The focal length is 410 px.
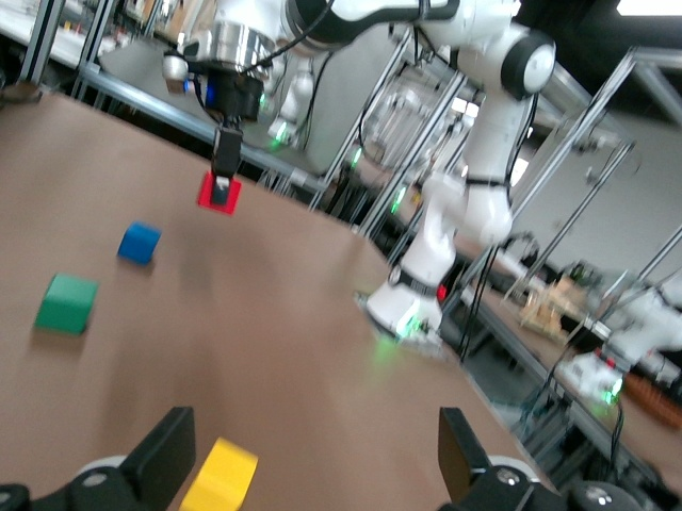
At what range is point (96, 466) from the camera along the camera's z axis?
107mm

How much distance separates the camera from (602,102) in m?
1.762

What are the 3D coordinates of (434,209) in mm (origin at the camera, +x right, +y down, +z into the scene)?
(219, -124, 1006)

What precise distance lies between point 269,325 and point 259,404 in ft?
0.676

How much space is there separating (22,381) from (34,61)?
1.081m

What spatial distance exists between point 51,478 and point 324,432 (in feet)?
1.101

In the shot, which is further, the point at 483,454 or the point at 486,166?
the point at 486,166

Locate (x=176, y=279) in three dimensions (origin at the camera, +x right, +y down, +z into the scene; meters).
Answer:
(-0.302, 0.035, 0.741)

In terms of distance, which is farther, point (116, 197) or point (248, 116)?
point (116, 197)

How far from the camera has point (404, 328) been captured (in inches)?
40.08

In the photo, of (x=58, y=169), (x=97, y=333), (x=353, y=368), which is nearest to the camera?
(x=97, y=333)

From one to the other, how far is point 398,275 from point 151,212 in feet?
1.946

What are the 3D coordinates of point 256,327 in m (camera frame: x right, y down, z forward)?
(-0.158, 0.121, 0.744)

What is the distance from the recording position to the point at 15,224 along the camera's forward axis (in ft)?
2.091

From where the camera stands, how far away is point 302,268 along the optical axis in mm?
1084

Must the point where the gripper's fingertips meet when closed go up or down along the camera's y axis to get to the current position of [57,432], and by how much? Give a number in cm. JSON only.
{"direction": "down", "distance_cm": 10.9}

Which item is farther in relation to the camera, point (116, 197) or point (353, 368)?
point (116, 197)

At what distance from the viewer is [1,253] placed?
56.6 centimetres

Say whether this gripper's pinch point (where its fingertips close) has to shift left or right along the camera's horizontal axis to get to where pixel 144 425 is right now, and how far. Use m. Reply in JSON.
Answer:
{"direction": "left", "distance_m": 0.215}

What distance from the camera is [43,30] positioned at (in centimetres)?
108.5

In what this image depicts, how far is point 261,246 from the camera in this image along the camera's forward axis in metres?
1.069

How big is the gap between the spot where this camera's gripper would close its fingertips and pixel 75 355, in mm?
455

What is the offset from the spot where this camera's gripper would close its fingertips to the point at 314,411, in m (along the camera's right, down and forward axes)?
(-0.035, 0.171, 0.468)

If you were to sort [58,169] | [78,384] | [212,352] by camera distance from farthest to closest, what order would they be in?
[58,169]
[212,352]
[78,384]

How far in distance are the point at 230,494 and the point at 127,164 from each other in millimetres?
941

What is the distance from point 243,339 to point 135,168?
25.73 inches

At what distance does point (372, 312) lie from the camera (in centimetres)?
103.9
